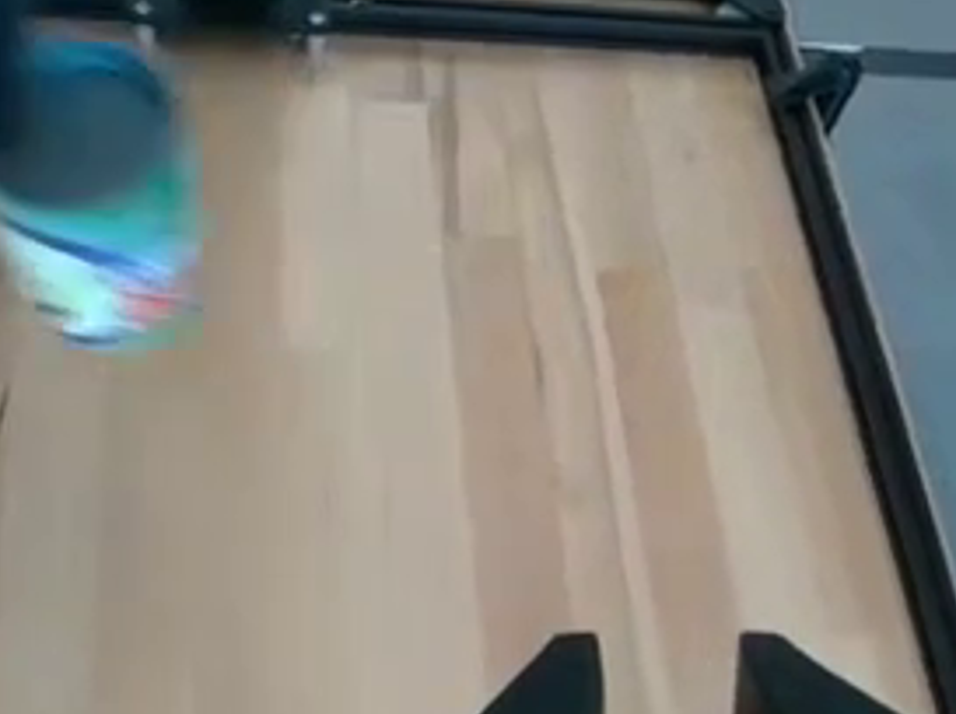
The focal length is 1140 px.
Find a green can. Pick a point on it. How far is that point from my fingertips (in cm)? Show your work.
Where the fingertips would meet: at (649, 691), depth: about 10.9 cm
Green can: at (92, 187), depth: about 33.5 cm
Ahead = object depth - fingertip depth = 33.5 - 10.9 = 22.6 cm
Right of the fingertips: about -14.2 cm
Down from the fingertips: about -11.0 cm
Total distance = sqrt(ahead^2 + right^2 + down^2) = sqrt(22.6^2 + (-14.2)^2 + (-11.0)^2) = 28.9 cm
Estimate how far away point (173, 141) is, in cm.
34.8
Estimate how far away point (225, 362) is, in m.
0.624
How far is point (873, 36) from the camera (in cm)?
216.5
